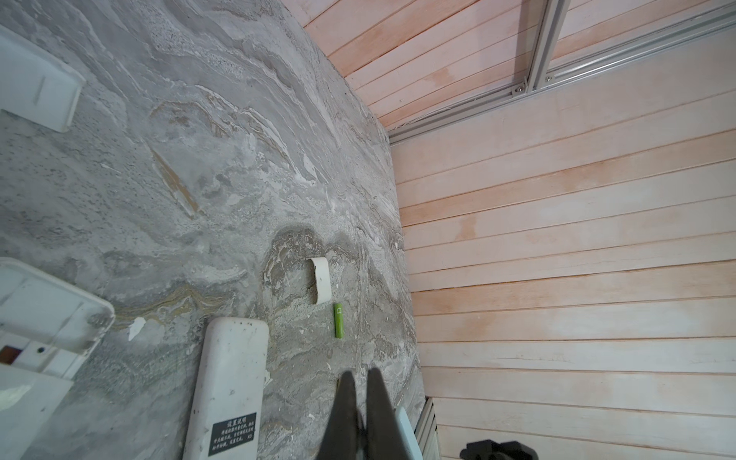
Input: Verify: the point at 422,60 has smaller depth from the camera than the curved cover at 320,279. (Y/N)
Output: N.
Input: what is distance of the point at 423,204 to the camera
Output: Approximately 76.8 centimeters.
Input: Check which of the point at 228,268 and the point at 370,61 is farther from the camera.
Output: The point at 370,61.
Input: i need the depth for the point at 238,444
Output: Approximately 18.9 centimeters.
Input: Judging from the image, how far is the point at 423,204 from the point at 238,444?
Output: Approximately 68.4 centimeters.
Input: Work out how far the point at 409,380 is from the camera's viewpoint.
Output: Approximately 58.9 centimeters.
